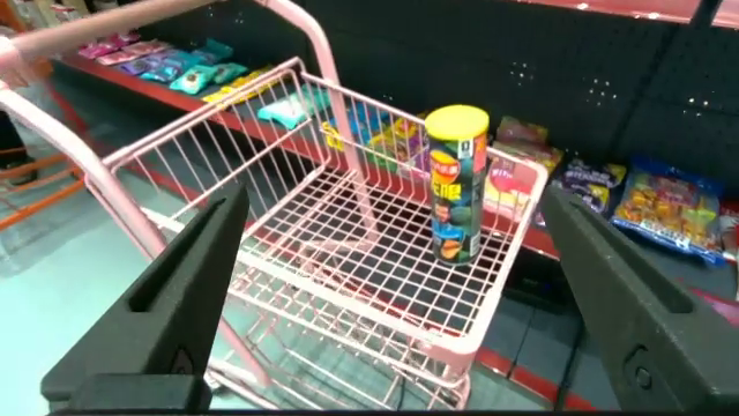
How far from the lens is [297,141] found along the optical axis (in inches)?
36.14

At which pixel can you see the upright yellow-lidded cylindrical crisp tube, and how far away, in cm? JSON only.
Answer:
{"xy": [455, 184], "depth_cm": 44.4}

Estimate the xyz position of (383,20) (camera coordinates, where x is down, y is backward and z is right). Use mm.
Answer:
(-485, -932, 34)

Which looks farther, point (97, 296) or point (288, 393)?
point (97, 296)

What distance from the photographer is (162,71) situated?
1.228m

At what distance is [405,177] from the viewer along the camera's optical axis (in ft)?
2.660

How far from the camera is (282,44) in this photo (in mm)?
1148

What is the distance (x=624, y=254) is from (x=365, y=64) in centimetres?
103.4

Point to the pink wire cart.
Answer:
[208, 112]

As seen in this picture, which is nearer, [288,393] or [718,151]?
[718,151]

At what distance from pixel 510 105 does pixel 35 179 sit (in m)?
2.035

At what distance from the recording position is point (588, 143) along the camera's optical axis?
2.809ft

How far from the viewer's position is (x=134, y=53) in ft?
4.349

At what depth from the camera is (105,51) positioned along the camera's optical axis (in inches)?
53.32

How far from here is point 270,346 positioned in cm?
105.8

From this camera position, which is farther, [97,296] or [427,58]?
[97,296]

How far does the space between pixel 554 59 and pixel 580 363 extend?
71.7 centimetres

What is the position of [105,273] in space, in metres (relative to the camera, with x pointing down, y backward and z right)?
(0.210, -1.360, -0.961)

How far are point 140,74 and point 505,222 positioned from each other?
48.27 inches
